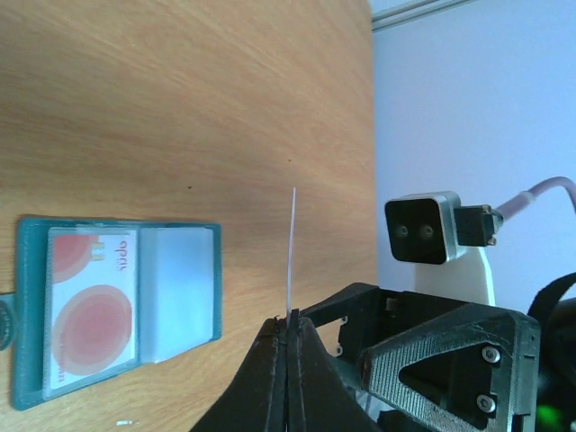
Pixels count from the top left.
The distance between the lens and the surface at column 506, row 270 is 64.0cm.
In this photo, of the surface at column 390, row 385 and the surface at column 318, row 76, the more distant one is the surface at column 318, row 76.
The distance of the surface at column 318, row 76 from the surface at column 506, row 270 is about 48.6cm.
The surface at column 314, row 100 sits 51.2cm from the camera.
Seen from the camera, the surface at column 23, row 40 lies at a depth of 19.9cm.
